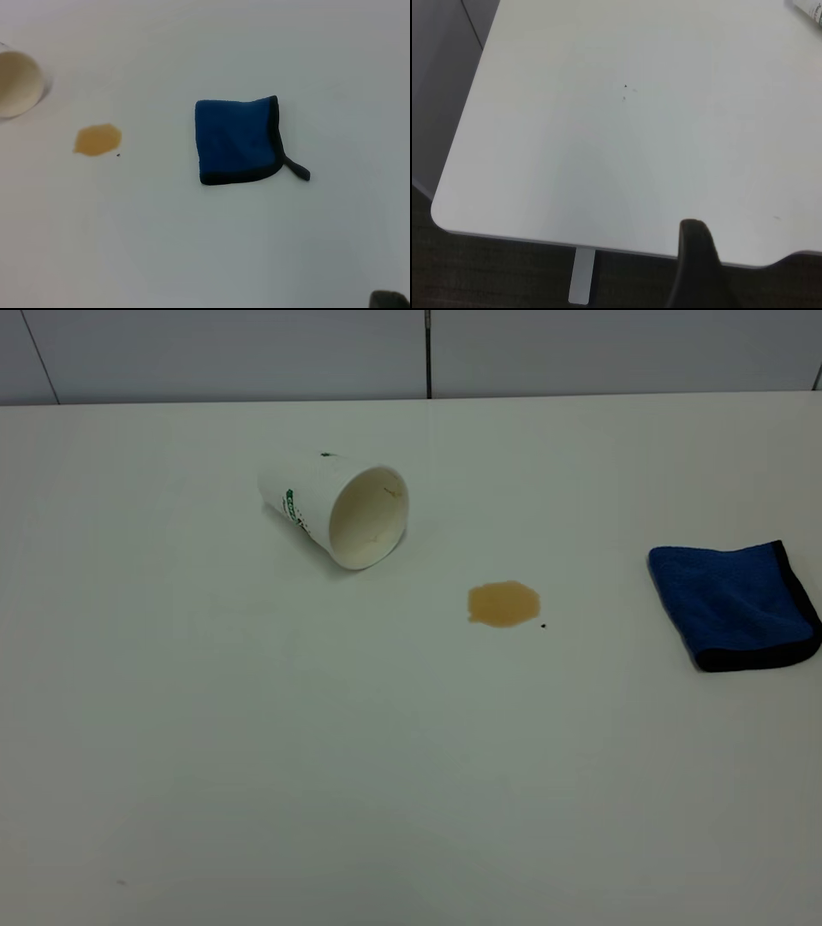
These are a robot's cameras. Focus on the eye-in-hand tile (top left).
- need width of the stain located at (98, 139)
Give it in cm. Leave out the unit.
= 5.7
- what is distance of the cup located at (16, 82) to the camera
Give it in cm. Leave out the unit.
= 63.4
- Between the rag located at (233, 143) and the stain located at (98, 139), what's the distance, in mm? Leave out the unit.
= 175
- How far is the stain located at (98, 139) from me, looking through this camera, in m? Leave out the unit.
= 0.610
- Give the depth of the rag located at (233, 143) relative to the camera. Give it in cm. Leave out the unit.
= 58.2
